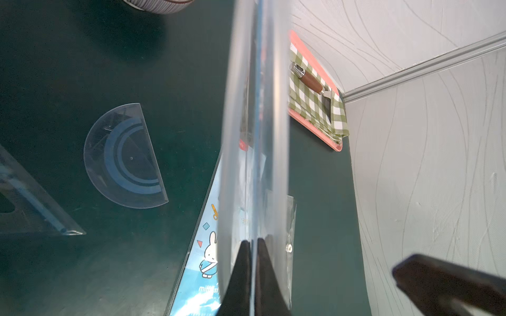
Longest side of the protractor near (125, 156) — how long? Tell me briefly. Approximately 9.1 cm.
